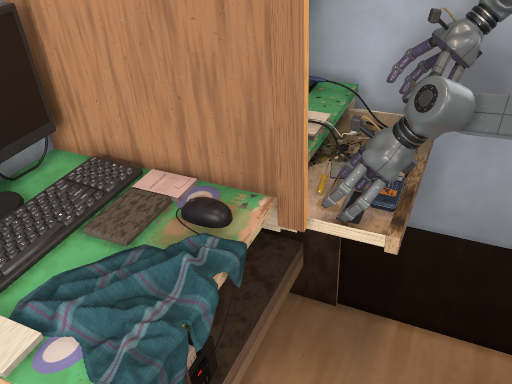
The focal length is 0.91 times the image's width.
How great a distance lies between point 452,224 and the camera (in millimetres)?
1456

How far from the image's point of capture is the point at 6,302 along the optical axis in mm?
706

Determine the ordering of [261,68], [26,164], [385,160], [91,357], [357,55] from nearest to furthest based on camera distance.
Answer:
[91,357] < [261,68] < [385,160] < [26,164] < [357,55]

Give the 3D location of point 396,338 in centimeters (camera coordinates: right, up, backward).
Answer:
(51.4, -53.6, -170.8)

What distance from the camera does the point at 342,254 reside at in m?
1.71

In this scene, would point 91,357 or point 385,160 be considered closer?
point 91,357

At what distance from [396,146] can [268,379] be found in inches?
42.55

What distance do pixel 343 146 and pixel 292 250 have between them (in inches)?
24.72

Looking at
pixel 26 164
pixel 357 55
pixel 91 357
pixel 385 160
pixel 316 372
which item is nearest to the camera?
pixel 91 357

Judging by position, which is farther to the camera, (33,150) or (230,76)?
(33,150)

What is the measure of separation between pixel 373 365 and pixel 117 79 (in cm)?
128.2

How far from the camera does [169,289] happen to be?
2.320 feet

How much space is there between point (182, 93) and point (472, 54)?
573mm

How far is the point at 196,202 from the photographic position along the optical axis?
0.84 m

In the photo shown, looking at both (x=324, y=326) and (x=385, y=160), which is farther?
(x=324, y=326)

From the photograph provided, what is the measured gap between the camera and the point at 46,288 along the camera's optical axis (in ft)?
2.38

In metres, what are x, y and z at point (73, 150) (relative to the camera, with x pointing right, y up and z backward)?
(-0.423, 0.096, -1.083)

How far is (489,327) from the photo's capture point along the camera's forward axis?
160.0 centimetres

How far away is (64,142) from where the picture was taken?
1081 millimetres

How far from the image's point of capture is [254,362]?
5.440ft

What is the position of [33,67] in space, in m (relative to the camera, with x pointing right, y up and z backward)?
(-0.433, 0.242, -0.908)

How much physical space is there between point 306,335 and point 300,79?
4.057 ft

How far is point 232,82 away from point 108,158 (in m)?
0.40
